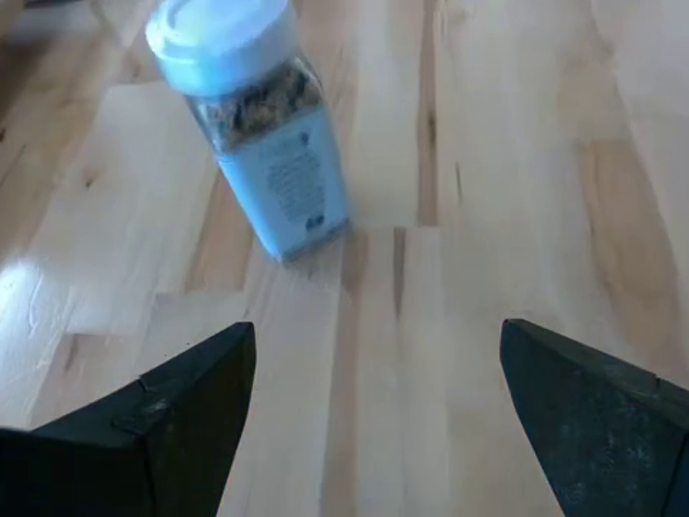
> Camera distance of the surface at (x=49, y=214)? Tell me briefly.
That's 259 mm.
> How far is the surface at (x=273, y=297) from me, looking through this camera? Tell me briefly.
Maybe 206 mm.
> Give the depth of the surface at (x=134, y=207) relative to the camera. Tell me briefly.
250 mm, roughly.
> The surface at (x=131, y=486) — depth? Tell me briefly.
Close to 54 mm.
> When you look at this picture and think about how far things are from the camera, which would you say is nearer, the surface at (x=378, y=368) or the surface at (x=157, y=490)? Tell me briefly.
The surface at (x=157, y=490), I think.
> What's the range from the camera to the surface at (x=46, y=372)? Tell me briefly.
204 mm or so.
